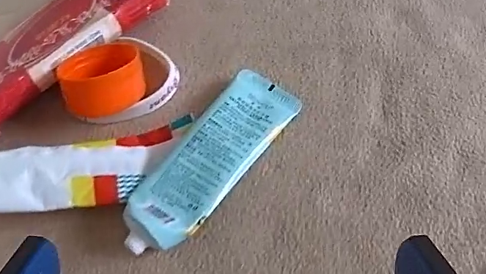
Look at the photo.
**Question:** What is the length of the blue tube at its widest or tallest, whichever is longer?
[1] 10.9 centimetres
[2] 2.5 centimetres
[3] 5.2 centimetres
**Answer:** [1]

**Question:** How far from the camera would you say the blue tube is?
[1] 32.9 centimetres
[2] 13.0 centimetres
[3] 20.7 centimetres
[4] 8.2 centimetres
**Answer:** [3]

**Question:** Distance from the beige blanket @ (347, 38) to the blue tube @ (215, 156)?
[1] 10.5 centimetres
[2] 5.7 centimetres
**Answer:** [1]

